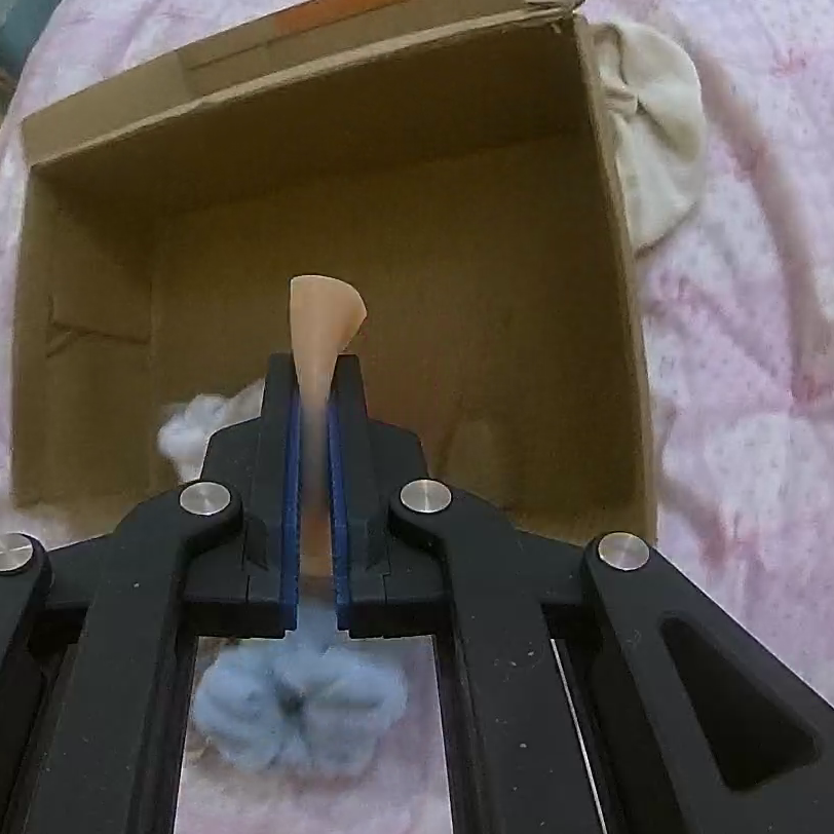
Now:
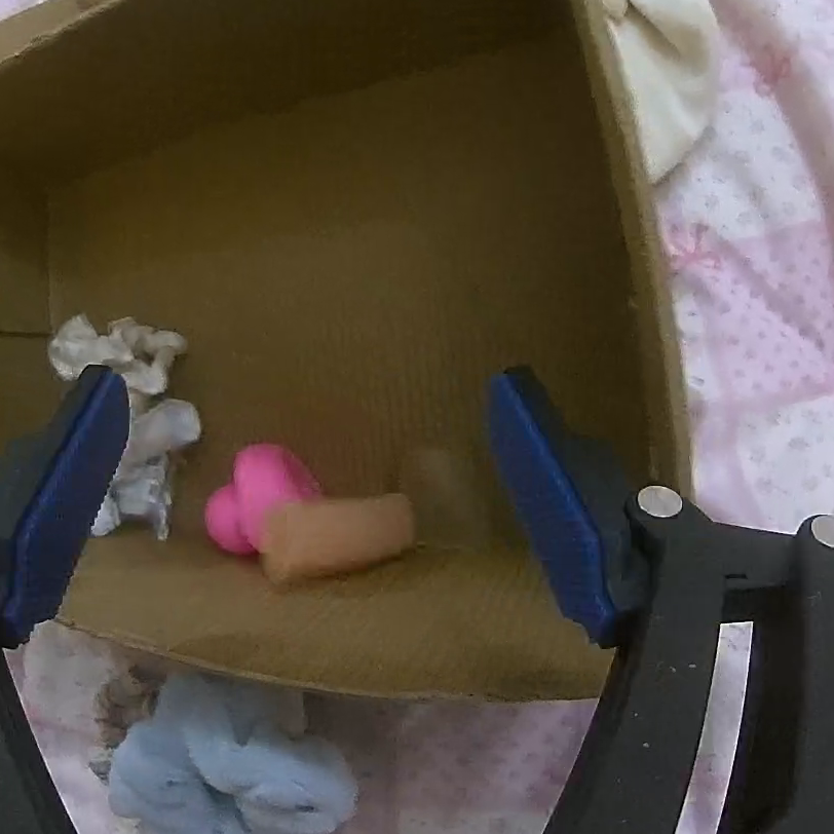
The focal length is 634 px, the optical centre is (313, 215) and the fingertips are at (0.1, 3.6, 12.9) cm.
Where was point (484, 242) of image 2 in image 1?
[517, 286]
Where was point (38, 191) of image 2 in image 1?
[149, 221]
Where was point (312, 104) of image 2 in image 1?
[388, 173]
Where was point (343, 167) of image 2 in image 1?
[409, 223]
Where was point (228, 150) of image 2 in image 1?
[318, 203]
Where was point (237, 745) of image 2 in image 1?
[317, 653]
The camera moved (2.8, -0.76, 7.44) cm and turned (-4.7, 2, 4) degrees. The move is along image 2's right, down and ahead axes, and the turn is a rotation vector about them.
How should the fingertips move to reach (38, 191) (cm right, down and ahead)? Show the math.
Match in image 1: (149, 221)
Lens distortion: too large to triangulate
Estimated depth ≈ 32.2 cm
Right of the camera ≈ -14.9 cm
Down from the camera ≈ -1.3 cm
Offset = (right, down, depth) − fingertips = (-14.9, -1.3, 32.2) − (0.1, 3.6, 12.9) = (-15.0, -4.9, 19.3) cm
If I closed now, would that point be between the fingertips? no
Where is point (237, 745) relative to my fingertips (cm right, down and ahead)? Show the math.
Match in image 1: (317, 653)
Lens distortion: too large to triangulate
Estimated depth ≈ 13.8 cm
Right of the camera ≈ -2.3 cm
Down from the camera ≈ 15.8 cm
Offset = (right, down, depth) − fingertips = (-2.3, 15.8, 13.8) − (0.1, 3.6, 12.9) = (-2.4, 12.2, 0.9) cm
If I closed now, would that point be between the fingertips? no
